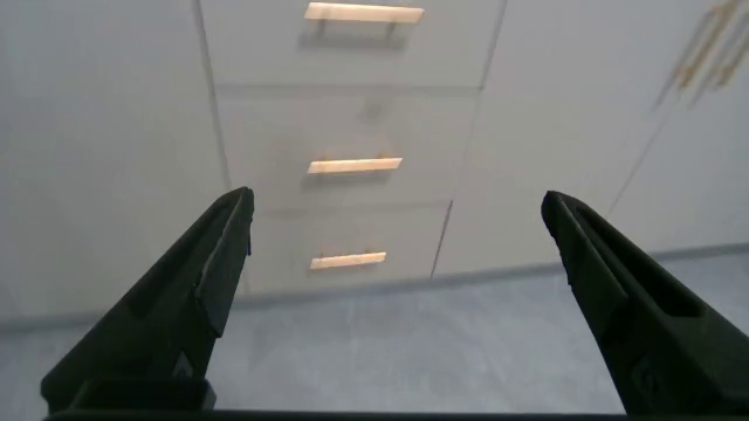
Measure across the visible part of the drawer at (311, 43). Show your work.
Real size ≈ 42.5 cm
Opposite edges: (208, 43), (492, 43)
Size in the image = 492 - 208 = 284 px
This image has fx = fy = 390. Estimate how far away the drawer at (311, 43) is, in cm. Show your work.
Distance from the camera = focal length × real size / size in the image = 390 × 42.5 / 284 = 58.4 cm
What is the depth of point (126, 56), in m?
0.499
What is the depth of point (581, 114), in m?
0.754
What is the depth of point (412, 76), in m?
0.615
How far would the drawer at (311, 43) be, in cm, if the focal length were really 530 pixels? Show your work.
Distance from the camera = focal length × real size / size in the image = 530 × 42.5 / 284 = 79.3 cm
